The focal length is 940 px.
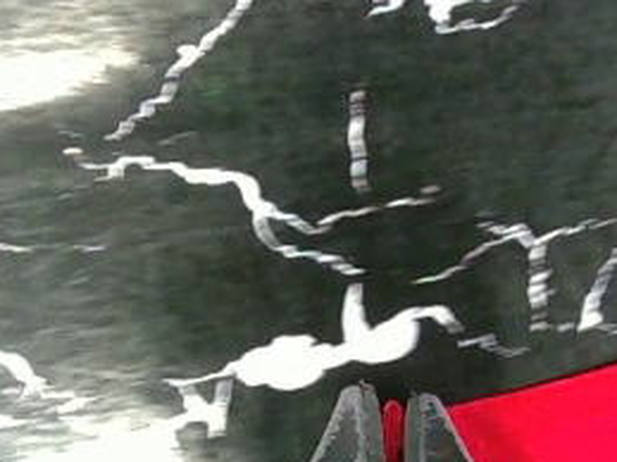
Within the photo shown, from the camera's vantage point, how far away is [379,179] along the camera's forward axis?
153 mm

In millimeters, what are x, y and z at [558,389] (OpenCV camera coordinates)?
(42, 26, 151)

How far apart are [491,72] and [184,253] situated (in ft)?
0.19

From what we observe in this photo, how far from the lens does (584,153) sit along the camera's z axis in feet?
0.50

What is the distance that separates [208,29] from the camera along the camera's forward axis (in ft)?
0.50

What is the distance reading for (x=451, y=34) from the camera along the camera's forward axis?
0.504 ft

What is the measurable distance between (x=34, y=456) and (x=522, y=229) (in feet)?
0.28

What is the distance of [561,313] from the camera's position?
0.15 metres

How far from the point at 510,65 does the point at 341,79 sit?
2.8 cm

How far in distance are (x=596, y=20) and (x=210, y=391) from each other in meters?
0.09

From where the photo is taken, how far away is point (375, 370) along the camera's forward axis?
15.1cm

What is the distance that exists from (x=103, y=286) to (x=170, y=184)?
19 millimetres

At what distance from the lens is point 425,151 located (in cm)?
15.3

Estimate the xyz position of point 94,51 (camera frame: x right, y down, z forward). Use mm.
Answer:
(-33, -28, 152)

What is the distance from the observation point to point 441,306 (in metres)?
0.15

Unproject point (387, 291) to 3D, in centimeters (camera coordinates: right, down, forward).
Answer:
(1.3, 1.0, 15.2)

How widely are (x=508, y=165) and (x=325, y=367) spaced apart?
0.04 metres

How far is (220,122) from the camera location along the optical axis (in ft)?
0.50
